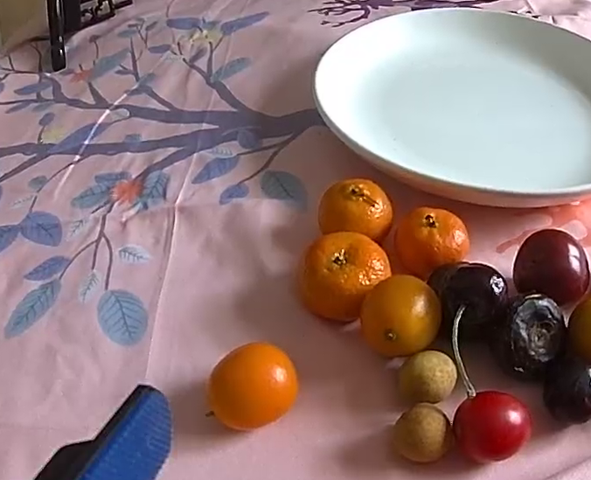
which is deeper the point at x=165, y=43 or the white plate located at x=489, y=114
The point at x=165, y=43.
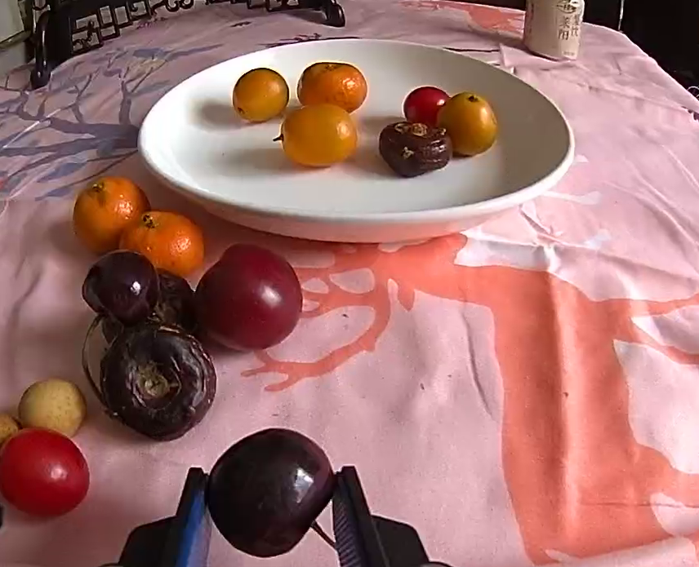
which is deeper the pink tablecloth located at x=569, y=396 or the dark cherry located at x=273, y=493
The pink tablecloth.
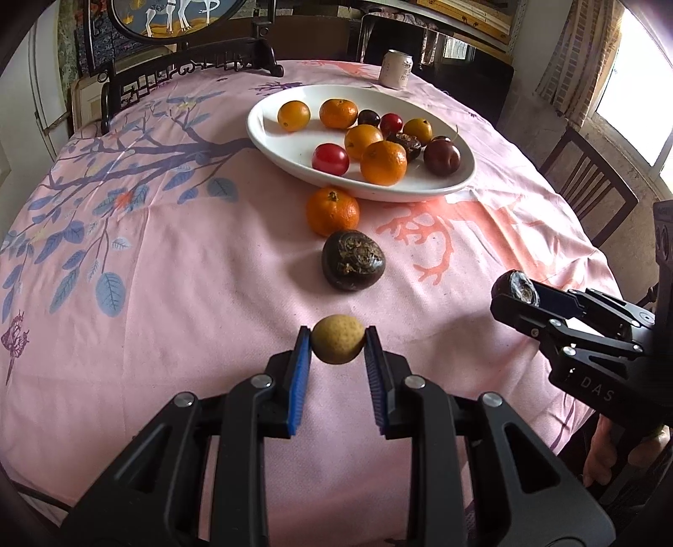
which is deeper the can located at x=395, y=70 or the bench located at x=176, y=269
The can.
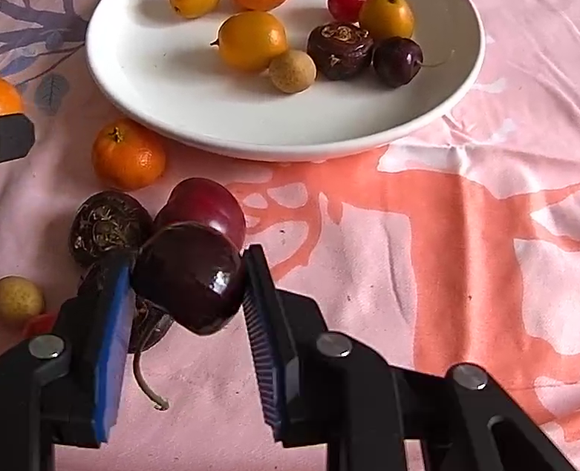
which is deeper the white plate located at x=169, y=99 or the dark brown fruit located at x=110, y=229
The white plate.
